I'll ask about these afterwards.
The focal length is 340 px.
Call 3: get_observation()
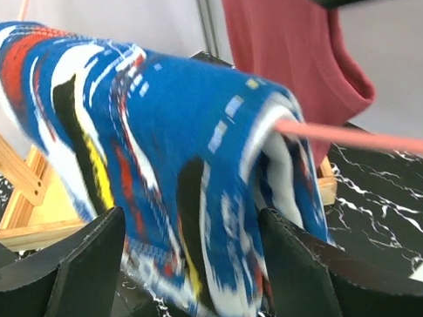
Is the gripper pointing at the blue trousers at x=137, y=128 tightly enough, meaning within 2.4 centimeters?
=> No.
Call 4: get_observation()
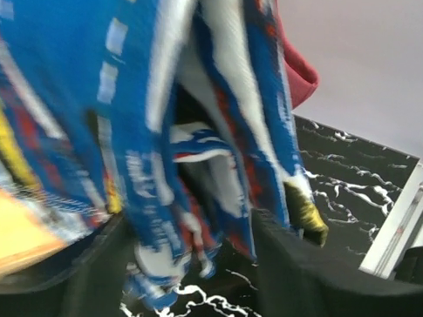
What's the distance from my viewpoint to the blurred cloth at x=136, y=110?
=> 10.1 centimeters.
